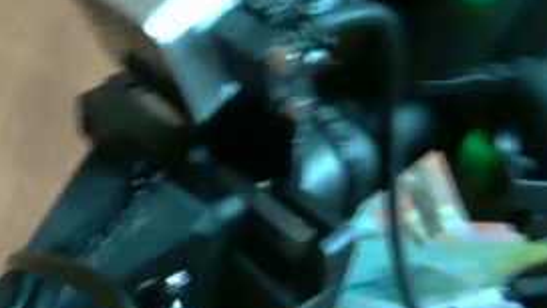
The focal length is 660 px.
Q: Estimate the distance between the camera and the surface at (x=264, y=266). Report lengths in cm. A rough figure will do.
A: The surface at (x=264, y=266) appears at a camera distance of 20 centimetres.
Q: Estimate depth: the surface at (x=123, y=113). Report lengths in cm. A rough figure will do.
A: The z-distance from the camera to the surface at (x=123, y=113) is 20 centimetres.
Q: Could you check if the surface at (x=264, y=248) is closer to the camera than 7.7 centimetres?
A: nope
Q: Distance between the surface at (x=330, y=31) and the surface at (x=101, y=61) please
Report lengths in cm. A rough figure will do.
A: In the real scene, the surface at (x=330, y=31) and the surface at (x=101, y=61) are separated by 71 centimetres, point to point.
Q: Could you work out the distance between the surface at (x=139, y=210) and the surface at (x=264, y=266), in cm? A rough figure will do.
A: The estimated distance from the surface at (x=264, y=266) to the surface at (x=139, y=210) is 4 centimetres.
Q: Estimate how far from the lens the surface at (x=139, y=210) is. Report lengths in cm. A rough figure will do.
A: Relative to the camera, the surface at (x=139, y=210) sits at a depth of 18 centimetres.
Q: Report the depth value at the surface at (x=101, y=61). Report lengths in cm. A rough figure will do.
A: The depth of the surface at (x=101, y=61) is 83 centimetres.
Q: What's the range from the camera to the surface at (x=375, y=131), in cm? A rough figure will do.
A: Along the camera's viewing axis, the surface at (x=375, y=131) is 24 centimetres out.
